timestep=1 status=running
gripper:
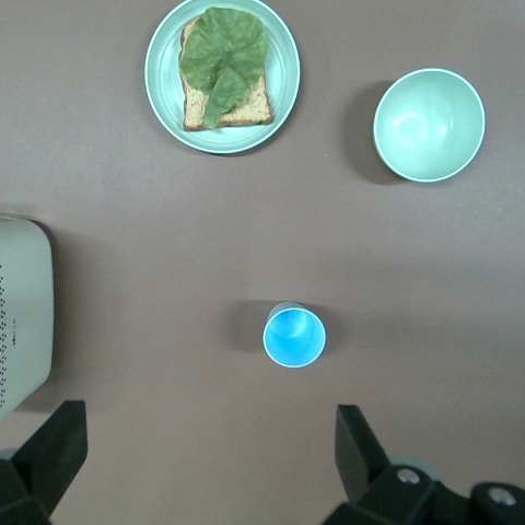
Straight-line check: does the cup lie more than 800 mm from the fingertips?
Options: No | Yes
No
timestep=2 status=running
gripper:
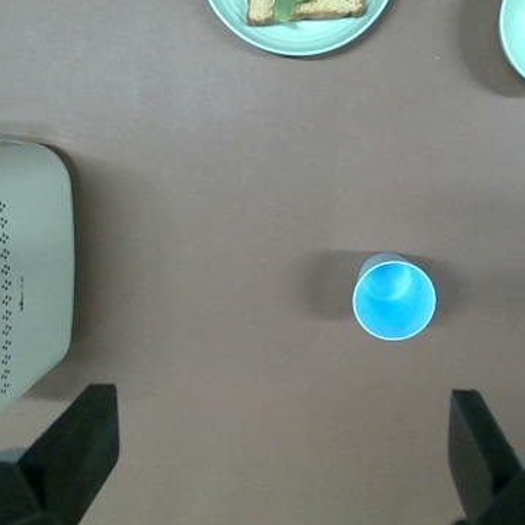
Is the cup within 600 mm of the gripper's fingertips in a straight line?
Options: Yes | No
Yes
